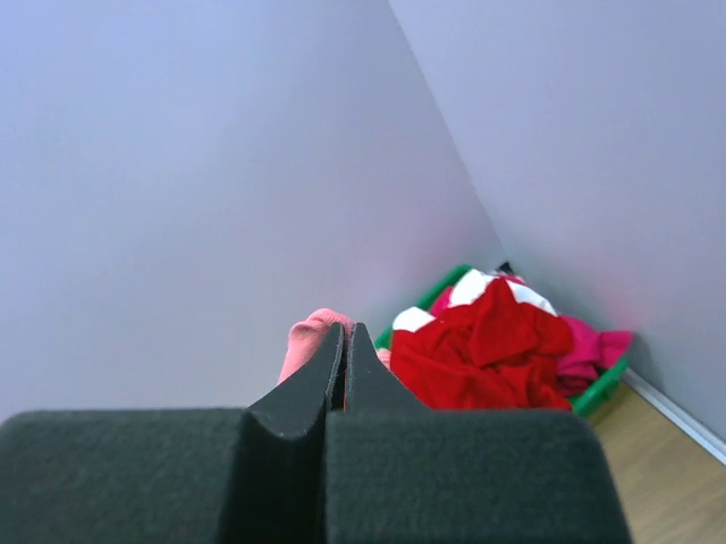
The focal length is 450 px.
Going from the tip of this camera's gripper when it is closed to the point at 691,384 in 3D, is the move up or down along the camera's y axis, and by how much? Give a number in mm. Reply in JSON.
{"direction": "down", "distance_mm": 121}

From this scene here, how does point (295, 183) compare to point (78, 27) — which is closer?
point (78, 27)

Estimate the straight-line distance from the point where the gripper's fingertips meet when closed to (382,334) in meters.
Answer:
0.751

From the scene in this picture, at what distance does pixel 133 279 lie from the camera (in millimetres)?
701

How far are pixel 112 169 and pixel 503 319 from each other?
58.6 cm

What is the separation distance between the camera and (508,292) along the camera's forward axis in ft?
2.114

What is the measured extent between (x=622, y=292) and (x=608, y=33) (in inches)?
13.72

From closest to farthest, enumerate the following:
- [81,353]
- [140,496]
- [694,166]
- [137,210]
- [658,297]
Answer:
[140,496], [694,166], [658,297], [137,210], [81,353]

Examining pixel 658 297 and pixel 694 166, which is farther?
pixel 658 297

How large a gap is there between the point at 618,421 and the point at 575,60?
47.7 centimetres

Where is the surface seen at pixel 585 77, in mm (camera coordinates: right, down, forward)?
(195, -175, 392)

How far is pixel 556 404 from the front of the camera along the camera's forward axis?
0.569 metres

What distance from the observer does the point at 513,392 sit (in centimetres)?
58.0

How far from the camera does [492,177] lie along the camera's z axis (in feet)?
2.334

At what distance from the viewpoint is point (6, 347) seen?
27.12 inches

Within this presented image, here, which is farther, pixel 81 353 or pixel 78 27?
pixel 81 353

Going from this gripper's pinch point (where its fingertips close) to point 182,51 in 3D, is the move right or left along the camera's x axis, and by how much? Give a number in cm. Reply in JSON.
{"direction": "left", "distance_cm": 23.4}

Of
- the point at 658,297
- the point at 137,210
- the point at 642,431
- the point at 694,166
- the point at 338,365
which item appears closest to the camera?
the point at 338,365

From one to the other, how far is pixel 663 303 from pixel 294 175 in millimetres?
530

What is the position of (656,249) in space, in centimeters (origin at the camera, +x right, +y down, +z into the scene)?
(30.1, -2.5, 45.8)

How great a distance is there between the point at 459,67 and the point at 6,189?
62.3 cm

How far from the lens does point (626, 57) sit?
1.112 ft

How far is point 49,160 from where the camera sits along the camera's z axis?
0.586m

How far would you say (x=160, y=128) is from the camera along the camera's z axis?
61.1cm

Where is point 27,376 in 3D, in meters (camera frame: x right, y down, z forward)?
(-0.556, 0.169, 0.723)

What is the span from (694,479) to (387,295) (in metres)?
0.537

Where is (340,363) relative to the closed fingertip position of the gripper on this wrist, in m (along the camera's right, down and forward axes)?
(0.000, 0.002, -0.041)
